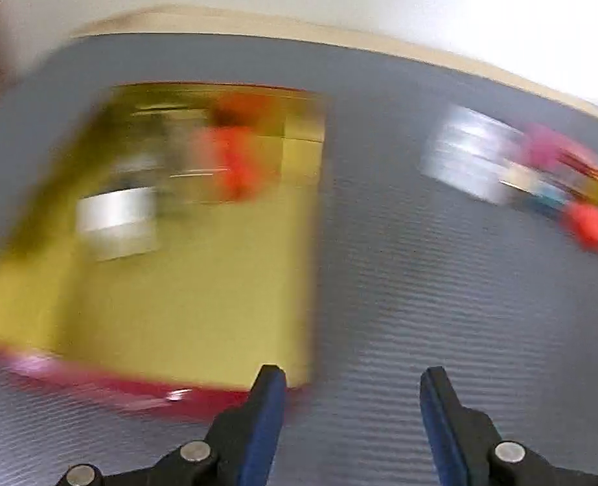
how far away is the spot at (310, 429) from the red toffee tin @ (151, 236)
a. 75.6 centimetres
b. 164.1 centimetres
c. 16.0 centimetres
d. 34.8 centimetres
c.
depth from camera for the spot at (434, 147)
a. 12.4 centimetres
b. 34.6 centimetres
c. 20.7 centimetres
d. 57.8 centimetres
b.
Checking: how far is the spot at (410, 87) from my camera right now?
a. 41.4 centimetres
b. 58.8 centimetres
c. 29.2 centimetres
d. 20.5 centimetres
a.
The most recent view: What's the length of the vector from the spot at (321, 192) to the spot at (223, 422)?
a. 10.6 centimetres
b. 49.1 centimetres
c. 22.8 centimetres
c.
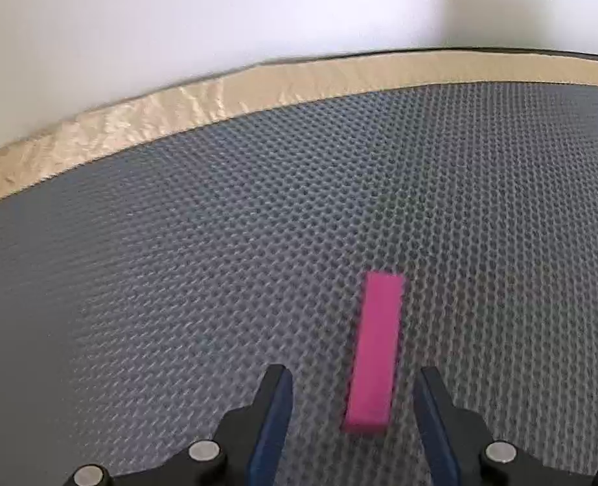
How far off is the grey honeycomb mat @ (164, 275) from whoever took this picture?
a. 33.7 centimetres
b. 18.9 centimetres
b.
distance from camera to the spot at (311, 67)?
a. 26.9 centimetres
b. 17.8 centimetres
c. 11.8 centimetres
a.
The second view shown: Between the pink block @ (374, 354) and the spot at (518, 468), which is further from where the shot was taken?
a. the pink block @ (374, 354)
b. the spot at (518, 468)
a.
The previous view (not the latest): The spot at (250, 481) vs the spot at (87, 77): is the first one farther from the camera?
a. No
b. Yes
a.
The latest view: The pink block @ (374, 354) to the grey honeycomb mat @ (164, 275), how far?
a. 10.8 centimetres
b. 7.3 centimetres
a.
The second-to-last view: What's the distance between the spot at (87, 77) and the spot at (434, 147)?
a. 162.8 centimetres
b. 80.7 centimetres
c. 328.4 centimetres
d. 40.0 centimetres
d.
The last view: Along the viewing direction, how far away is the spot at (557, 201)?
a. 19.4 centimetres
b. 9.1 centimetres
a.
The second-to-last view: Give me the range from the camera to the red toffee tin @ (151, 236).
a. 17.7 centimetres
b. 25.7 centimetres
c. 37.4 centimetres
b.
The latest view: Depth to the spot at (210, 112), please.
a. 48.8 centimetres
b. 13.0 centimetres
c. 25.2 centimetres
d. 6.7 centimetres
c.
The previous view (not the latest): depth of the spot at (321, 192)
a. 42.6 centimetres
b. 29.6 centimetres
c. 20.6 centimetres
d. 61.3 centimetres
b.
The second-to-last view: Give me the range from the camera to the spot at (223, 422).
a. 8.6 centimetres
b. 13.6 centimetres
a.
